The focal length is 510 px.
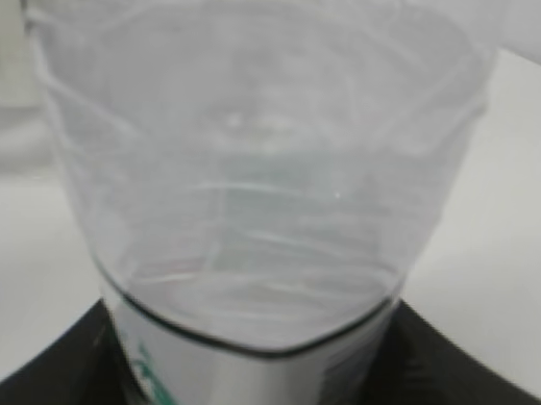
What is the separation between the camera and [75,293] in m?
0.222

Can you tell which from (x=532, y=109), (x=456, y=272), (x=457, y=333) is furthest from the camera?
(x=532, y=109)

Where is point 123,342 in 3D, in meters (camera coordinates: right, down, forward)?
(-0.027, 0.025, 0.092)

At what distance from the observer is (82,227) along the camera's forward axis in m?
0.251

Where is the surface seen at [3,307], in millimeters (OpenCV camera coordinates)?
(-113, 45, 214)

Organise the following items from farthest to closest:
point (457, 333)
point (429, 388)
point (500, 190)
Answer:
point (500, 190)
point (457, 333)
point (429, 388)

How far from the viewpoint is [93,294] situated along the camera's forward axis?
0.730ft

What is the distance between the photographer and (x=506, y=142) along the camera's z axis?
346 mm

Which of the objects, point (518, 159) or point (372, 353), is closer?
point (372, 353)

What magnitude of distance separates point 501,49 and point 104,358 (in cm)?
46.8

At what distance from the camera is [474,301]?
237mm

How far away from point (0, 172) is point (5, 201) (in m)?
0.027

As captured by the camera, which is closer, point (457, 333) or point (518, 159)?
point (457, 333)

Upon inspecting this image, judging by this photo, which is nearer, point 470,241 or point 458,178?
point 470,241

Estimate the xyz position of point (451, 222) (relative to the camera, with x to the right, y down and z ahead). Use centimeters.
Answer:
(9.7, 1.1, 27.9)

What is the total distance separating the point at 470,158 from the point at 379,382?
0.864ft

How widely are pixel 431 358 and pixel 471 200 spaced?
231mm

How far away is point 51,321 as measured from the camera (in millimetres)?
211

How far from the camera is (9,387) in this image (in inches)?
2.90

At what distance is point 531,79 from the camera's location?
423 millimetres

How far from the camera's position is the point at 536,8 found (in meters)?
0.427

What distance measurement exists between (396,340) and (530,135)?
1.032ft
